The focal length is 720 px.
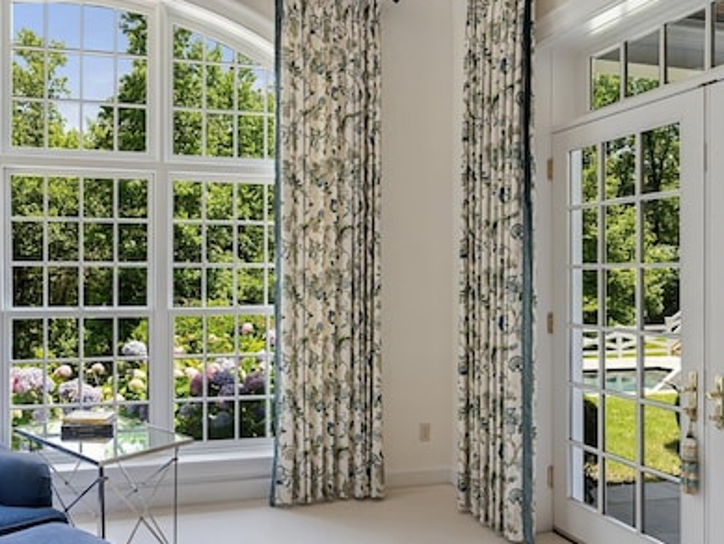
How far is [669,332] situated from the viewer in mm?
3113

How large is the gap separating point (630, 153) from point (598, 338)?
2.78 ft

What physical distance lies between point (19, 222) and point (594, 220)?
2.94m

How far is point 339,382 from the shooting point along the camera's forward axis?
13.3ft

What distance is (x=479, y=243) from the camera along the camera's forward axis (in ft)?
12.9

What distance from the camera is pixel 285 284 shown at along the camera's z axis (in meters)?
3.97

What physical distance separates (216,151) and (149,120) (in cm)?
42

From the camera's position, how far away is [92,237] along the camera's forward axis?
12.7ft

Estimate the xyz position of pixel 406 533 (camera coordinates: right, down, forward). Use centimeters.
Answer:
(21, 130, 365)

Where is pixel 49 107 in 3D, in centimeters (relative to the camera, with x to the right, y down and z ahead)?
(-172, -91, 379)

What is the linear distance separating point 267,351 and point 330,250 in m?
0.75

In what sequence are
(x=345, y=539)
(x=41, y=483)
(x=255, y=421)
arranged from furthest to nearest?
(x=255, y=421)
(x=345, y=539)
(x=41, y=483)

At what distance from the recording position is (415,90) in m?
4.41

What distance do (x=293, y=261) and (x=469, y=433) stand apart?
1.33 meters

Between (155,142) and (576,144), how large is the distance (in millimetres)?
2224

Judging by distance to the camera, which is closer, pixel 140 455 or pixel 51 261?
pixel 140 455

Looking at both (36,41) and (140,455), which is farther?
(36,41)

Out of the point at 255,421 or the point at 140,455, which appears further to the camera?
the point at 255,421

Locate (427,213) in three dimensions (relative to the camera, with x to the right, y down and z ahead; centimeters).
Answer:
(38, -36, 444)

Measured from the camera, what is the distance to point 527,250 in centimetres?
357

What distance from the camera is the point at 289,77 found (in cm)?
399

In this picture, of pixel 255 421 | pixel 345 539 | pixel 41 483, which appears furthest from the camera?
pixel 255 421

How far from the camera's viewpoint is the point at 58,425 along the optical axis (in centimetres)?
314
